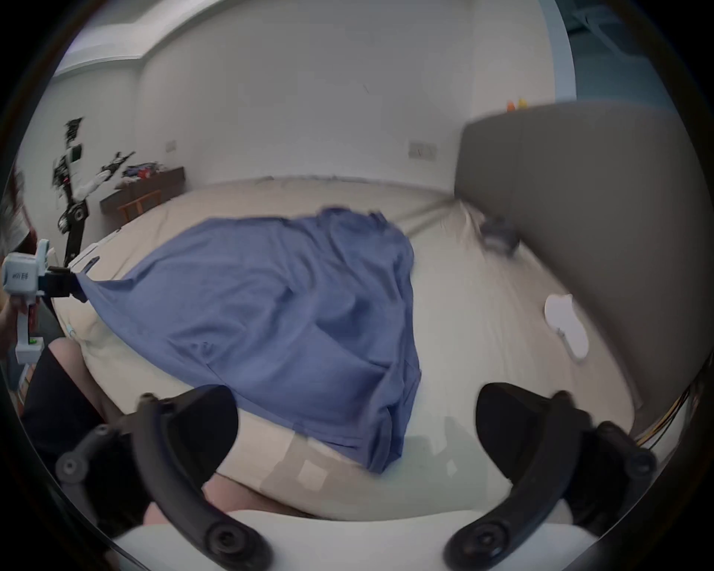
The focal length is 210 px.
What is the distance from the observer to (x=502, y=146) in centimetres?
59.6

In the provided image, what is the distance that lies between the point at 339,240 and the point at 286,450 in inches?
14.85

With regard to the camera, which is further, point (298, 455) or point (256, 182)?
point (256, 182)

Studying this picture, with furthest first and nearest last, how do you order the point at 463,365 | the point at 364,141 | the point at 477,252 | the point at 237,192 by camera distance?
the point at 364,141 → the point at 237,192 → the point at 477,252 → the point at 463,365

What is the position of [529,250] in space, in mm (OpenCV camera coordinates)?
(538, -110, 508)

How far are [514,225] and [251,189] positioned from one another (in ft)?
4.217

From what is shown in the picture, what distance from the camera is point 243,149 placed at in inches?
48.51

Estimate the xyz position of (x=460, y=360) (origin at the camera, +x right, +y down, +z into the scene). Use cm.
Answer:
(12.9, 9.3, 23.1)

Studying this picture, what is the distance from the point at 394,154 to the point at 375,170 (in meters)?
0.167

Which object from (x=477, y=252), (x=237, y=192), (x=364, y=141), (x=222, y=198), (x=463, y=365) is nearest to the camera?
(x=463, y=365)

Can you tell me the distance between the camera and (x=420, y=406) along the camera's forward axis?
186mm

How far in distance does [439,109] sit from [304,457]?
63.16 inches

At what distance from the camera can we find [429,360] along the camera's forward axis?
0.766 feet

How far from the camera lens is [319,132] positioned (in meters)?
1.150

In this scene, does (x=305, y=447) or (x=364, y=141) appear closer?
(x=305, y=447)

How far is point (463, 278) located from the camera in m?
0.383

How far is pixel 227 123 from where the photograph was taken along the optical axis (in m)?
1.096

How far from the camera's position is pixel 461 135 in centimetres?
102.4

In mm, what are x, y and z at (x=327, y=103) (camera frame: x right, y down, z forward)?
(-189, -1182, 1024)

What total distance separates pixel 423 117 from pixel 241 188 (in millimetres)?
1224

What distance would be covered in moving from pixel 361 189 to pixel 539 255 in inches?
33.45

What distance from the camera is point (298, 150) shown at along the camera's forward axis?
1234mm
